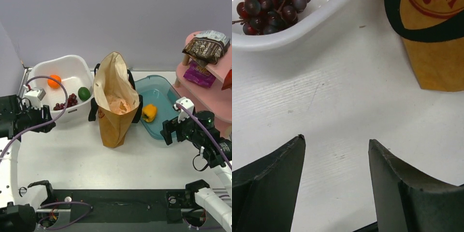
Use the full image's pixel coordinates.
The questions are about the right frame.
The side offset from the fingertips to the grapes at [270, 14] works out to 98 millimetres left.
